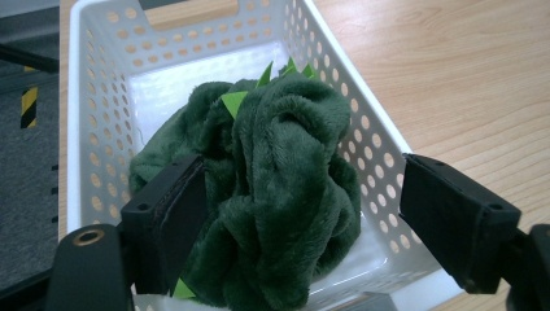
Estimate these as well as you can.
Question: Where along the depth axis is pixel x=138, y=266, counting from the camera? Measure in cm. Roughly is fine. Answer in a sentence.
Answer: Relative to the camera, pixel x=138, y=266 sits at a depth of 7 centimetres.

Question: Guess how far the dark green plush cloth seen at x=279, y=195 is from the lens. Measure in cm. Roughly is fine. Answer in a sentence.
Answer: Along the camera's viewing axis, the dark green plush cloth seen at x=279, y=195 is 12 centimetres out.

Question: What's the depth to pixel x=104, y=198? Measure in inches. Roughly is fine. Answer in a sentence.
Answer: The depth of pixel x=104, y=198 is 6 inches.

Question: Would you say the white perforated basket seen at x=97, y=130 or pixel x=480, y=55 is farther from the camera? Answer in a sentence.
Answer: Of the white perforated basket seen at x=97, y=130 and pixel x=480, y=55, the more remote from the camera is pixel x=480, y=55.

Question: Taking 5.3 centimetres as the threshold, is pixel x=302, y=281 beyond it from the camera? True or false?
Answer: true

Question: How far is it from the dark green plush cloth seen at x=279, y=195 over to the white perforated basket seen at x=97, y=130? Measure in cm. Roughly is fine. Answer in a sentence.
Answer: The white perforated basket seen at x=97, y=130 lies at a distance from the dark green plush cloth seen at x=279, y=195 of about 13 centimetres.

